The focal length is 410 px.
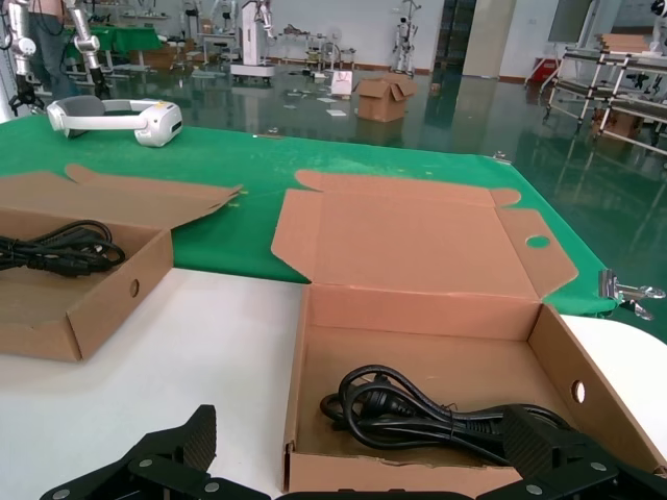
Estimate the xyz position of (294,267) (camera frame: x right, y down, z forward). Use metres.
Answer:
(-0.042, 0.016, 0.415)

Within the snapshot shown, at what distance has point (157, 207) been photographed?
0.597 m

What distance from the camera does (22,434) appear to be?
0.984ft

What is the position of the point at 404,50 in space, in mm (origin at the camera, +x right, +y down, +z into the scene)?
(1063, -3084, 6219)

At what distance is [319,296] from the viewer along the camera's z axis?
40.9 centimetres

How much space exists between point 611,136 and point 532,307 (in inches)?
209.10

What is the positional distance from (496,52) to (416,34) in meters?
1.246

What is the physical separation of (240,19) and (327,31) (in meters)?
1.321

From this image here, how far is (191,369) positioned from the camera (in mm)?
370

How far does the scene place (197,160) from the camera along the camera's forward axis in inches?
32.88

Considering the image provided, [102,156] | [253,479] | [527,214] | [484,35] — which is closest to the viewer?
[253,479]

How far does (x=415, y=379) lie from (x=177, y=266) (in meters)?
0.322

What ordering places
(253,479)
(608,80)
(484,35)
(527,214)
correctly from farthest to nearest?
(484,35) > (608,80) > (527,214) > (253,479)

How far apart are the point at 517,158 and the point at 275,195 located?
3.715 meters

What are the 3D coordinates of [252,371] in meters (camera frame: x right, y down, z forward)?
(-0.076, 0.110, 0.374)

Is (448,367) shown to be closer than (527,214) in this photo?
Yes

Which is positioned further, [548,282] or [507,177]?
[507,177]

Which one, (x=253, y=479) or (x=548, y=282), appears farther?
(x=548, y=282)

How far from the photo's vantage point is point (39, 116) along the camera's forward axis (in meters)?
1.056

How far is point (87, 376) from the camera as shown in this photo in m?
0.352

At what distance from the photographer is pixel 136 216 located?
0.555 m

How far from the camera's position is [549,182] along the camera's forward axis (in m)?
3.406

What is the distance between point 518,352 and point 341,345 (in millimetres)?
183
